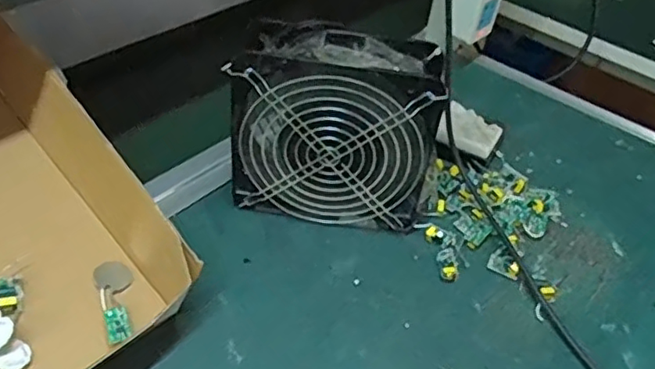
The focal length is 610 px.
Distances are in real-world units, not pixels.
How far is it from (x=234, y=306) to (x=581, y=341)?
0.252 metres

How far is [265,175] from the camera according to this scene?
47.4 cm

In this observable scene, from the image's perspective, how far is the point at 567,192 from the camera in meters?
0.557

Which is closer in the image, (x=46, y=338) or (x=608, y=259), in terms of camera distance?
(x=46, y=338)

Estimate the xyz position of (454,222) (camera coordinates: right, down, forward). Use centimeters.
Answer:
(10.7, 3.2, 51.1)

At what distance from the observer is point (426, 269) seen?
0.473m

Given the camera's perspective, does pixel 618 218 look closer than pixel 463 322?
No

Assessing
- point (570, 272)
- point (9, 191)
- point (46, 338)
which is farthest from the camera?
point (570, 272)

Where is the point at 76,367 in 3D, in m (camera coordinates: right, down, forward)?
(-0.160, 0.117, 0.386)

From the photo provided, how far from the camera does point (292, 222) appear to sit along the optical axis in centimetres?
49.9

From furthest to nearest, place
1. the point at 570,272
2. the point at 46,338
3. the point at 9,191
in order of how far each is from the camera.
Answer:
1. the point at 570,272
2. the point at 9,191
3. the point at 46,338

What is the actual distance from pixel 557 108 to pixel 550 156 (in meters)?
0.101

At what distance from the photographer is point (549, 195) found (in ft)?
1.762

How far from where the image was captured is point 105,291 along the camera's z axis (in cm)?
41.4

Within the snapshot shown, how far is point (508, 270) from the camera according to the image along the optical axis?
1.551ft

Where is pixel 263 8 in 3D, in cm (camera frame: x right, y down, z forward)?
(-8.4, -23.2, 80.0)

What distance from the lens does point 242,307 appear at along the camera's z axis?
43.5 cm

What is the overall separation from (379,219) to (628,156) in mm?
285

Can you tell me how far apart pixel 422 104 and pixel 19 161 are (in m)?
0.300

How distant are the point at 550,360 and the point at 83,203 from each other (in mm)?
356

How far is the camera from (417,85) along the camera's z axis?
1.347 ft

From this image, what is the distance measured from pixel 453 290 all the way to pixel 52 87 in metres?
0.333

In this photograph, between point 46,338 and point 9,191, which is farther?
point 9,191
